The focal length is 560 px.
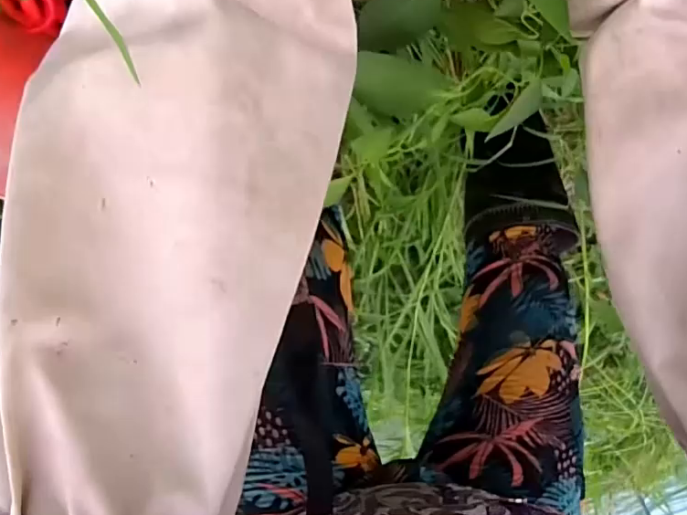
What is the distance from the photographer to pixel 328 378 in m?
0.50

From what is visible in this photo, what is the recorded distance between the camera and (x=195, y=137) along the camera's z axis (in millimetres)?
179

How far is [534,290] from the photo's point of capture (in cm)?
57.8

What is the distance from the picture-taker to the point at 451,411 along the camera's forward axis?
1.869 ft

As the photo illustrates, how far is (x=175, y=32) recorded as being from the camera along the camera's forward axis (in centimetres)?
19.0

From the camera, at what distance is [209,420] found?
6.68 inches

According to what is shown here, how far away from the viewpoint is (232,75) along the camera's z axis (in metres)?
0.19

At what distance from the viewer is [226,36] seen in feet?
0.60

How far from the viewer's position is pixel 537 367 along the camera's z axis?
0.54 metres
